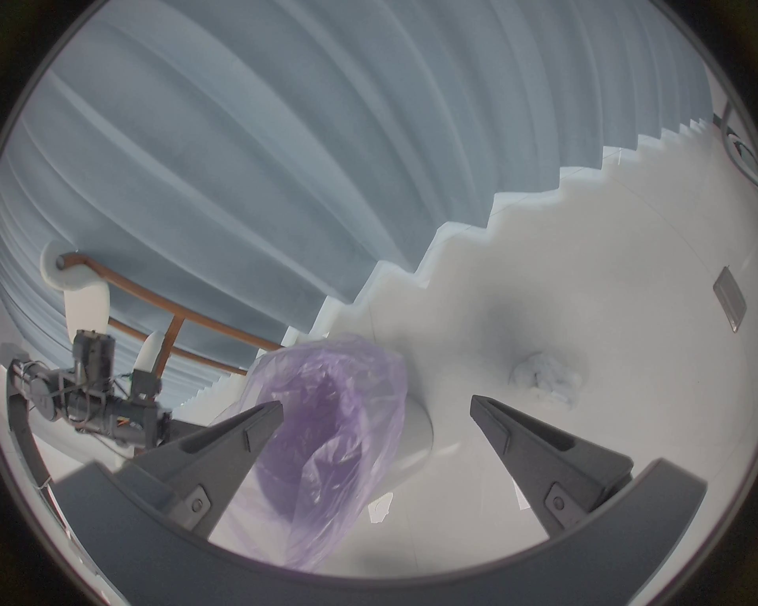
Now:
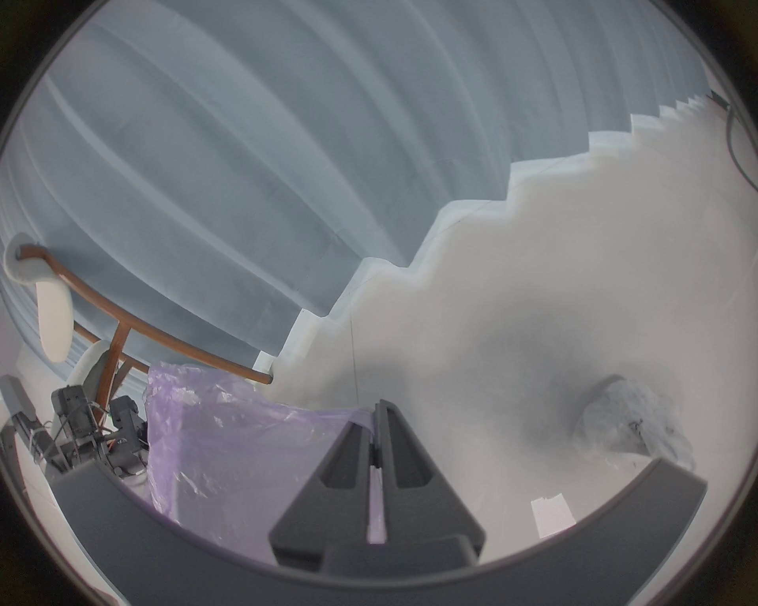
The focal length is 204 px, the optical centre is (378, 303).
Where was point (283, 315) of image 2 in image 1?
[313, 301]
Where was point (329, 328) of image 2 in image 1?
[351, 312]
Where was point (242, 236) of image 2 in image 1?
[295, 247]
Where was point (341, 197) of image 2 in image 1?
[373, 227]
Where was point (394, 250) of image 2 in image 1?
[402, 258]
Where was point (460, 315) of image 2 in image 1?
[447, 307]
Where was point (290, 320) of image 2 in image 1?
[318, 305]
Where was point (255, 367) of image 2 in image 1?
[283, 341]
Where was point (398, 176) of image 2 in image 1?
[411, 209]
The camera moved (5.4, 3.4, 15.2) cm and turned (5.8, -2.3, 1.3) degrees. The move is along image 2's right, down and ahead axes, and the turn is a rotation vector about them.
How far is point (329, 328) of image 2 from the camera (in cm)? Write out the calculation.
In image 1: (351, 312)
Lens distortion: small
Corrected for the turn = (351, 312) rotated by (-5.8, 2.3, -1.3) degrees = (360, 333)
Shift in x = 360 - 329 = 31 px
Pixels from centre = 360 - 378 = -18 px
Depth = (focal length * move right - pixels from centre * move ahead) / shift = (204 * 5.4 - (-18) * 15.2) / 31 = (1101.6 - (-273.6)) / 31 = 1375.2 / 31 = 44.4 cm
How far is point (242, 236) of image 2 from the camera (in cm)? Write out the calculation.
In image 1: (295, 247)
Lens distortion: too large to triangulate
Estimated depth: about 28.4 cm
